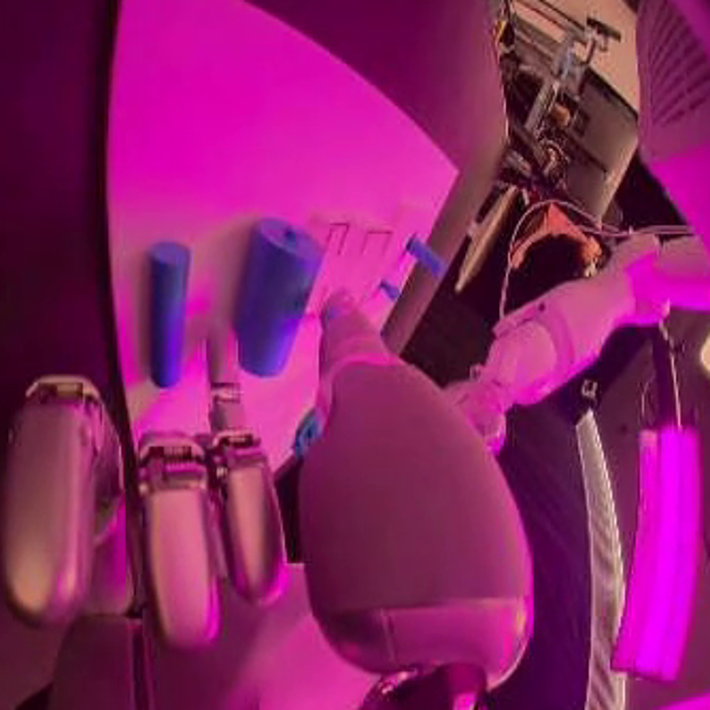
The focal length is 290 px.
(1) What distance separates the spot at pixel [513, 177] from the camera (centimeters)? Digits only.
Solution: 63.8
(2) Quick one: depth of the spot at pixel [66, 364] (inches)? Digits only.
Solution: 2.7
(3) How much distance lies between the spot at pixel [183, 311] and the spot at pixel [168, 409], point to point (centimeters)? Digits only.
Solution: 6.7
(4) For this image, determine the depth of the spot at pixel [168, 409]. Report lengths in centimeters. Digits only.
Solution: 13.2
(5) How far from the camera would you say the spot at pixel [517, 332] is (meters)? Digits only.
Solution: 0.413
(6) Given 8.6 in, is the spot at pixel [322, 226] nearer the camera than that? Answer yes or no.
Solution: yes
